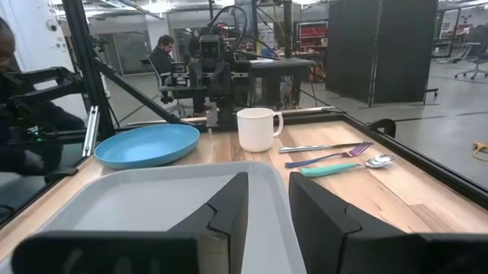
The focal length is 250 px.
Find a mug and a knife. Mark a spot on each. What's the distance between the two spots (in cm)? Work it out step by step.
Mug: at (255, 118), depth ~ 56.0 cm
Knife: at (285, 149), depth ~ 58.8 cm
Difference in the image plane ~ 10.2 cm
Depth difference = 58.8 - 56.0 = 2.8 cm
Total distance = sqrt(difference in the image plane**2 + depth difference**2) = sqrt(10.2**2 + 2.8**2) = 10.6 cm
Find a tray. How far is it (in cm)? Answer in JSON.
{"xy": [138, 200], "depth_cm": 43.3}
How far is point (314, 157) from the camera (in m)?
0.548
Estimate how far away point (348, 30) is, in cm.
420.2
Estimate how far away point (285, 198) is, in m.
0.393
